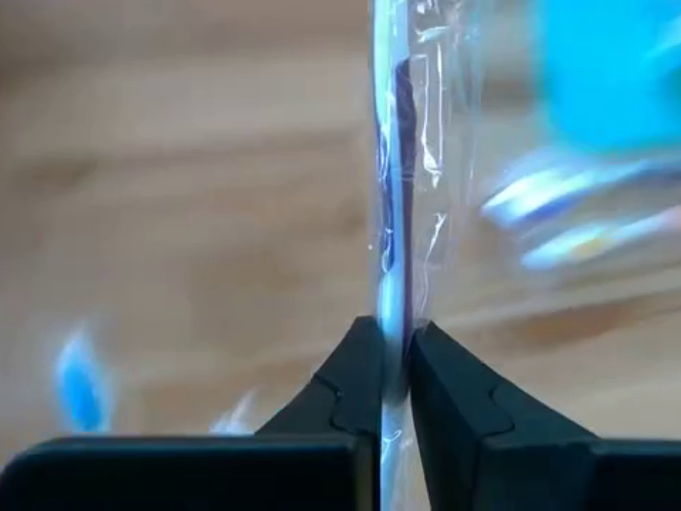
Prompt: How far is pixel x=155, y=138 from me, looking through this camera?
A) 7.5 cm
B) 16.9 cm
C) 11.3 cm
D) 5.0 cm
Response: B

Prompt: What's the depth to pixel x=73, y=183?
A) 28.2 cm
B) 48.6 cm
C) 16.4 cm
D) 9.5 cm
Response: C

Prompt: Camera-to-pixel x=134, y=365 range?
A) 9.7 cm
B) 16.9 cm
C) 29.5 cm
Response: B

